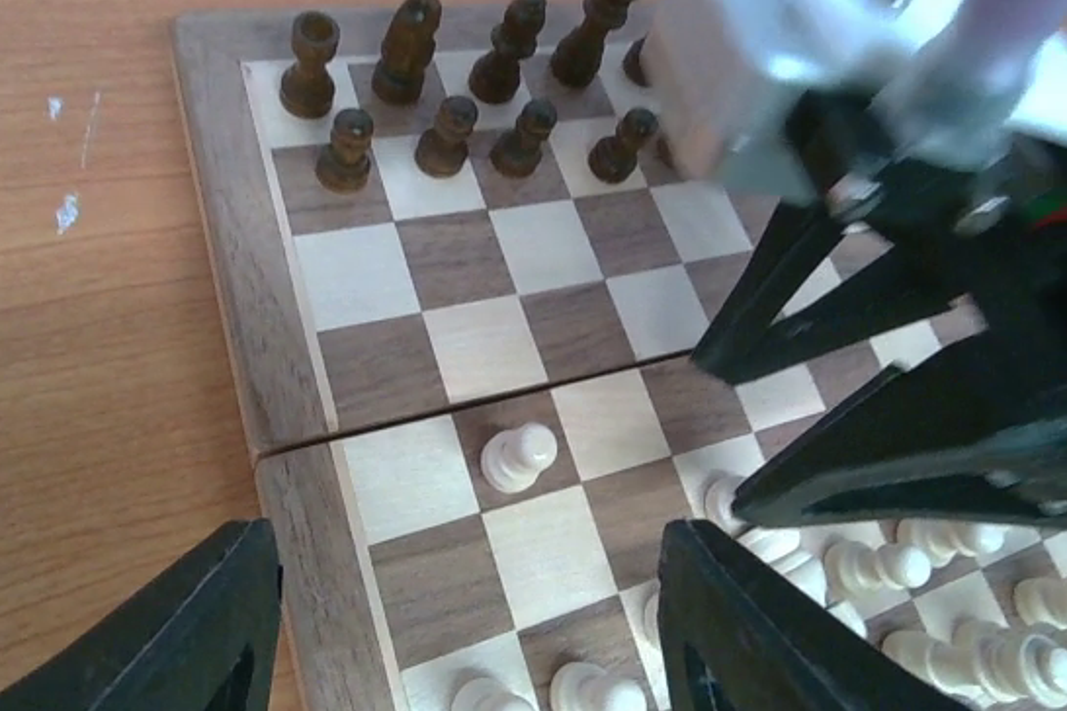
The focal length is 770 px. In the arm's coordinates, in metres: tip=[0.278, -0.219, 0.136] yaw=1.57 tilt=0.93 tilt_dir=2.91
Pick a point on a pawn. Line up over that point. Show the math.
Pawn: pixel (522, 454)
Going straight down, the gripper lands at: (347, 616)
Gap right in the picture ≈ 0.040 m
Gap up in the picture ≈ 0.038 m
Picture right, in the arm's axes = (cos(yaw), sin(yaw)) = (cos(1.57), sin(1.57)) = (0.001, 1.000)
Picture up, in the arm's axes = (-sin(yaw), cos(yaw)) = (-1.000, 0.001)
Move = gap right × picture right + gap up × picture up = 0.040 × (0.001, 1.000) + 0.038 × (-1.000, 0.001) = (-0.038, 0.040) m
New position = tip + move = (0.278, -0.219) + (-0.038, 0.040) = (0.240, -0.179) m
Length of the move = √((-0.038)² + 0.040²) = 0.055 m
Lined up to begin with (within 0.02 m)? 0.055 ≥ 0.02, so no
